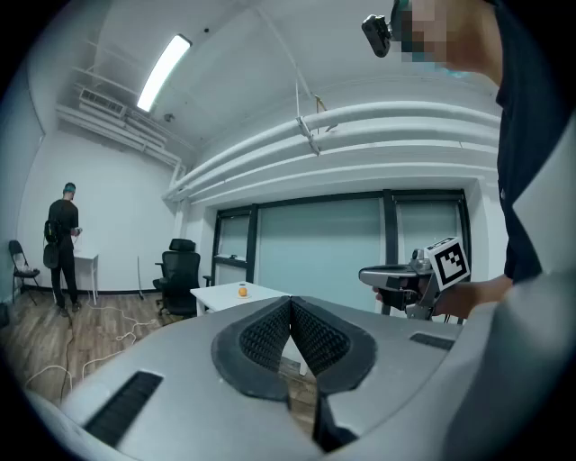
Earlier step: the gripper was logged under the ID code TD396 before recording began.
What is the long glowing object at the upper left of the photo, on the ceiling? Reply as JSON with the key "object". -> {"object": "ceiling light"}
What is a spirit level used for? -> A spirit level is used to check whether a surface is perfectly horizontal or vertical.
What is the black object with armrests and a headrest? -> An office chair
Which is farther away in this picture, the spot at [256, 274] or the food at [243, 291]? -> The spot at [256, 274]
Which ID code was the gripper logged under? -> The gripper was logged under the ID code TD396.
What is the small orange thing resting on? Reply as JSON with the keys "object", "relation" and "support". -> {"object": "small orange thing", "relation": "on", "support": "white table"}
